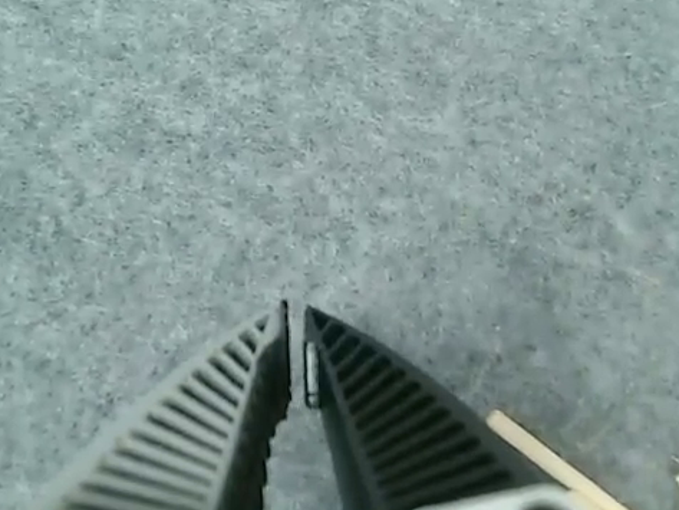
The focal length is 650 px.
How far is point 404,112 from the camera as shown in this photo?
0.644 feet

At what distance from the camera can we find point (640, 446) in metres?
0.190

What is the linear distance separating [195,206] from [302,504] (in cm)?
8.2

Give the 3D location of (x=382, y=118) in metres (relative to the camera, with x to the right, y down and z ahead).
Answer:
(0.013, -0.041, 0.195)

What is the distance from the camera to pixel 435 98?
19.9 cm

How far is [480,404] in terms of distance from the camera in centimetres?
18.3

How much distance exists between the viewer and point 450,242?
0.191 m

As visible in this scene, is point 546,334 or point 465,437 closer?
point 465,437

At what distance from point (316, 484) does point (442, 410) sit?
0.252 ft

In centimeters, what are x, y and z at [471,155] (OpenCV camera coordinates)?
(4.0, -3.0, 19.8)

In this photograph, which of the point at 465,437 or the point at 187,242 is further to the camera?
the point at 187,242

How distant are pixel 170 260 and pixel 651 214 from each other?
0.484 ft

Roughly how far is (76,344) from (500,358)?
0.373 ft

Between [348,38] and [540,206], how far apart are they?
0.258 feet

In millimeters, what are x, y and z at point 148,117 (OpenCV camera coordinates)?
(-53, -38, 181)

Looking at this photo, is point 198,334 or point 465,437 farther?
point 198,334

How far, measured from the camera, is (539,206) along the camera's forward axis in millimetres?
199

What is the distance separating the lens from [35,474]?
16.1cm

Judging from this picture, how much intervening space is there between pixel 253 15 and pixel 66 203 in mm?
77

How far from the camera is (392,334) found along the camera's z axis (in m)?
0.182

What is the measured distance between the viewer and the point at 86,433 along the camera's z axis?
165mm
